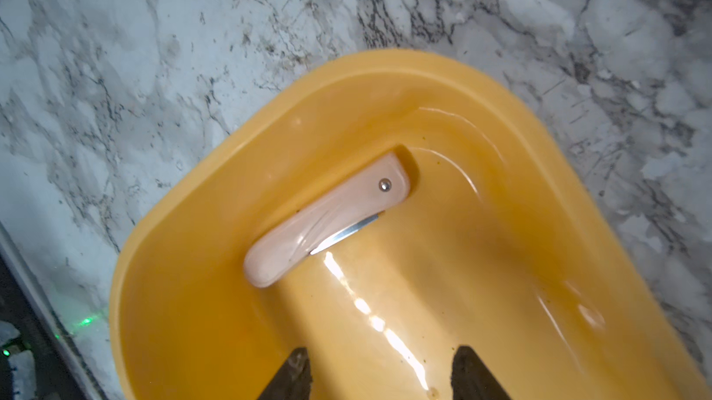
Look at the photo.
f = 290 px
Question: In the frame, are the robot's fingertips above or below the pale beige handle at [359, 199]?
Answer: below

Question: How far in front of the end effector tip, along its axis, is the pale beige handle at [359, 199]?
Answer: 0.061 m

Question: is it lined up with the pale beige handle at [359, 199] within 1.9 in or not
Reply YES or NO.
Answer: YES

